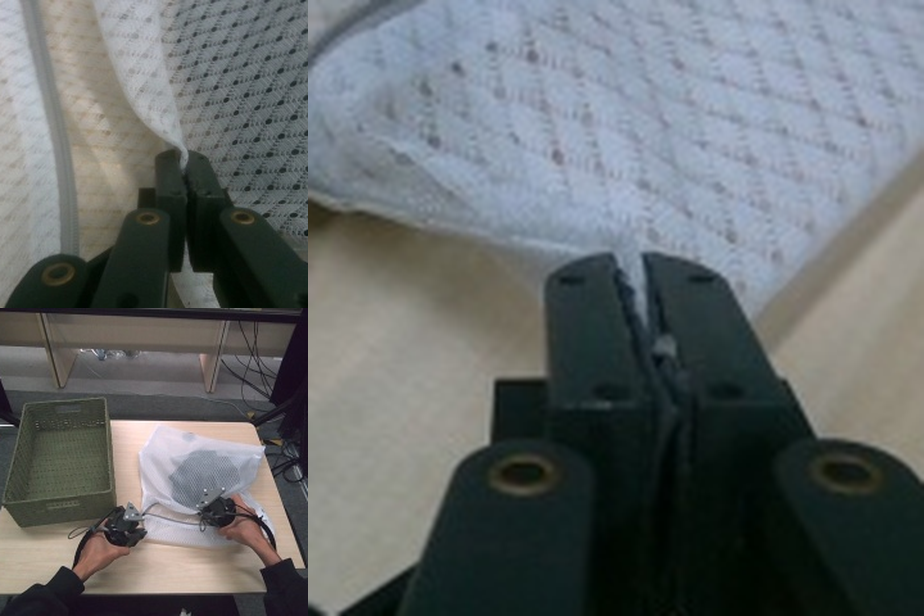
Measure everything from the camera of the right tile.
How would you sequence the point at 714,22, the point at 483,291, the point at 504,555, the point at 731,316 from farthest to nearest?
the point at 714,22 → the point at 483,291 → the point at 731,316 → the point at 504,555

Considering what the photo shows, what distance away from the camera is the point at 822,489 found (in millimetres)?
69

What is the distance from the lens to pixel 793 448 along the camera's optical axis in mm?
74

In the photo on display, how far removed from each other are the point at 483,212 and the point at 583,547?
0.059 meters

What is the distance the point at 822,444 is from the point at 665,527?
16 mm

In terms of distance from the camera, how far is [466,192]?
0.373 ft

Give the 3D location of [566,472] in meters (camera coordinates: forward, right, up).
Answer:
(0.071, -0.004, -0.013)

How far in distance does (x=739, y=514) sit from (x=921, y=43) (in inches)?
4.14

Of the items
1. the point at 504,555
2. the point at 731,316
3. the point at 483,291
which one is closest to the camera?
the point at 504,555

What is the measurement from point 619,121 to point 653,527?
0.066 meters

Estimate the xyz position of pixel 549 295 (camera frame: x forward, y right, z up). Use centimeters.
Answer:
(9.4, -0.7, 0.1)

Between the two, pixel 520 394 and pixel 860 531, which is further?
pixel 520 394

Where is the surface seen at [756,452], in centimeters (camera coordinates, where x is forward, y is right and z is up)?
(7.8, 1.2, -1.2)

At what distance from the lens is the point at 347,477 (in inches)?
4.73

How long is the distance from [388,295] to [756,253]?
0.051 meters

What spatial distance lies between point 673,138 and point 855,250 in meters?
0.035

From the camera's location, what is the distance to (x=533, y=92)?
0.128 metres

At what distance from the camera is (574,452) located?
0.077 m

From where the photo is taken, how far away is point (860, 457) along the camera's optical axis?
73mm

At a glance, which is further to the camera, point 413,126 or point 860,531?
point 413,126

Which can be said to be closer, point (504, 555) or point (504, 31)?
point (504, 555)

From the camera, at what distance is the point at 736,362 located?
0.273 ft

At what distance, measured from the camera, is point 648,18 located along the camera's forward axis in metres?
0.142
